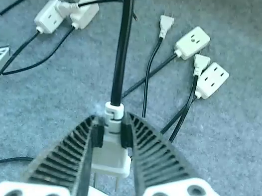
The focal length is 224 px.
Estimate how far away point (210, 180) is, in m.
0.292
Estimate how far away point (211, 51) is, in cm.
35.3
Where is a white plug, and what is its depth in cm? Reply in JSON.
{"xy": [111, 158], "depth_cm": 12.8}
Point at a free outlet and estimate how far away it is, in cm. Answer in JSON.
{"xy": [192, 41], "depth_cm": 33.9}
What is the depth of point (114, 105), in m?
0.123
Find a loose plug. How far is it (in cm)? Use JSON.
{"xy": [166, 23], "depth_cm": 35.7}
